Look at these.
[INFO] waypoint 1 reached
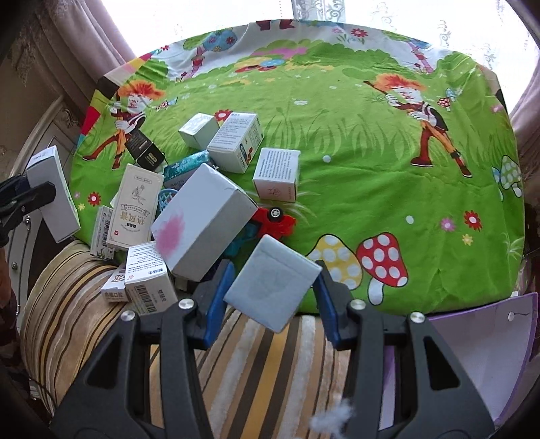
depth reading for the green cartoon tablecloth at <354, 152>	9.4 in
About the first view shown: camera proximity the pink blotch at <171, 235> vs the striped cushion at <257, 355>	the striped cushion
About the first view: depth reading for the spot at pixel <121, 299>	5.7 in
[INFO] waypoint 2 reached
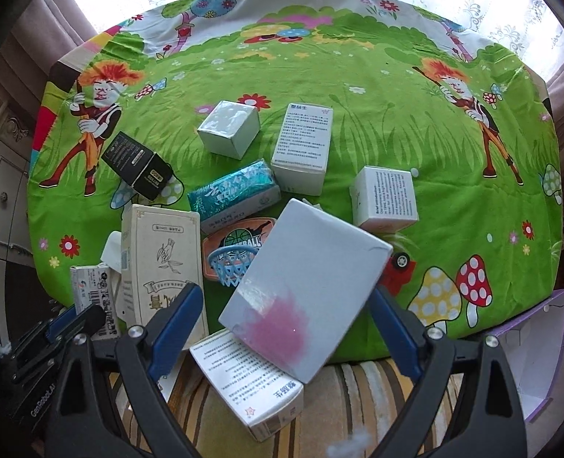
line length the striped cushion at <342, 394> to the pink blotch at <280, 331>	3.0 in
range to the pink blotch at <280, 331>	4.4 in
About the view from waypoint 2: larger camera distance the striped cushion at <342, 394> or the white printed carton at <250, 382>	the striped cushion
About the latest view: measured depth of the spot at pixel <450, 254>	6.7 in
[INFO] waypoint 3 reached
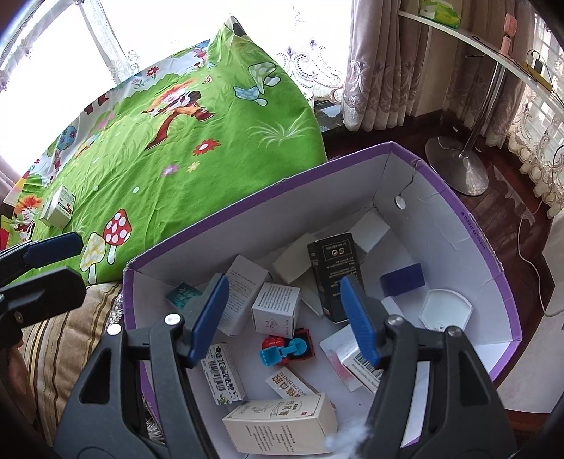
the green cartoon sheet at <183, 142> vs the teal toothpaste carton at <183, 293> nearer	the teal toothpaste carton
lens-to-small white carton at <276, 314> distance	7.4 in
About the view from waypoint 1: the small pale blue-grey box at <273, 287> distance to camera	3.7 in
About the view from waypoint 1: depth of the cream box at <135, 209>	7.6 in
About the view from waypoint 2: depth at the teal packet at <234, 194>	6.5 in
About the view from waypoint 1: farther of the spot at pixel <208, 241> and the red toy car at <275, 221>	the red toy car at <275, 221>
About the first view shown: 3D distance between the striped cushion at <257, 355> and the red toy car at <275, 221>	4.4 in
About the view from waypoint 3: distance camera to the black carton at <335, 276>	7.7 in
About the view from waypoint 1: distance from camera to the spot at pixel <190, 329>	2.6 in
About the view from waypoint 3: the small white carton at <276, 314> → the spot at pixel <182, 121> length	12.0 in
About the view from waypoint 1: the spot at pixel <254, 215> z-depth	7.4 in
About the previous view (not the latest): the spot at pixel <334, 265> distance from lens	4.5 in
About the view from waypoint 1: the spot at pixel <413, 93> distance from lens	11.2 in
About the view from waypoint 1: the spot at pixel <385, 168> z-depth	8.8 in
